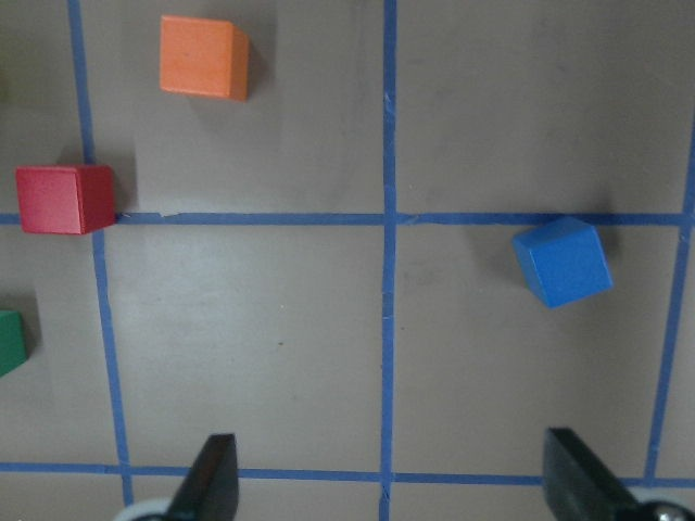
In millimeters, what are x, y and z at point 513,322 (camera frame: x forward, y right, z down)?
(428, 136, 56)

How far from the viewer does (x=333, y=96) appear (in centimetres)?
39.3

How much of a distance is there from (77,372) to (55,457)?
0.094 metres

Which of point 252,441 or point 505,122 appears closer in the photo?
point 505,122

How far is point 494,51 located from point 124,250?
341 mm

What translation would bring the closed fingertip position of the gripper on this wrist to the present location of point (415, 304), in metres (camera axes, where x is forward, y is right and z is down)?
(0.269, 0.042, -0.020)

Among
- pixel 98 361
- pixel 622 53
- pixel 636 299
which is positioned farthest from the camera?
pixel 98 361

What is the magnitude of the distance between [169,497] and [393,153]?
1.262 ft

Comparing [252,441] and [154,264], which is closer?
[154,264]

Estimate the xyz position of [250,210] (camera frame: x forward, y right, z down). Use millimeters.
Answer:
(416, -86, -39)

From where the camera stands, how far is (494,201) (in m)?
0.406

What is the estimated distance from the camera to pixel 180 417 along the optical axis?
46.1cm

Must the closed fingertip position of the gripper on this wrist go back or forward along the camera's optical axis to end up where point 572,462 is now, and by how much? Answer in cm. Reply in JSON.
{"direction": "back", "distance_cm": 3.4}

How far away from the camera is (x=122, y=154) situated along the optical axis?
41.0cm

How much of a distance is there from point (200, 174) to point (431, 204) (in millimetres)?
191

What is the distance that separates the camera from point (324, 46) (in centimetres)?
38.5

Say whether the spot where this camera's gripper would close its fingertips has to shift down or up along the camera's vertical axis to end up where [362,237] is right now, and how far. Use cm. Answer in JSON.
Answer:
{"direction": "up", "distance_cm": 7.7}

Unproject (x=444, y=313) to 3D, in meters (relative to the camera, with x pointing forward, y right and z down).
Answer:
(0.429, 0.077, 0.048)

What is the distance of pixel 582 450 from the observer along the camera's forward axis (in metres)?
0.128

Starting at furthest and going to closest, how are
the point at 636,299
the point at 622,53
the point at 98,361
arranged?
the point at 98,361 → the point at 636,299 → the point at 622,53

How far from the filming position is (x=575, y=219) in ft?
1.270

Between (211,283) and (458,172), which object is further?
(211,283)

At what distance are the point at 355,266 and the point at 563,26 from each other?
243 mm

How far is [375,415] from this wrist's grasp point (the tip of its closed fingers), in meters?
0.305

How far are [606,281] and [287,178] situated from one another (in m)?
0.255

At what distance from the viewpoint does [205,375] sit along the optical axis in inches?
17.73

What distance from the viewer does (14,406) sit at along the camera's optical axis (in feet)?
1.526
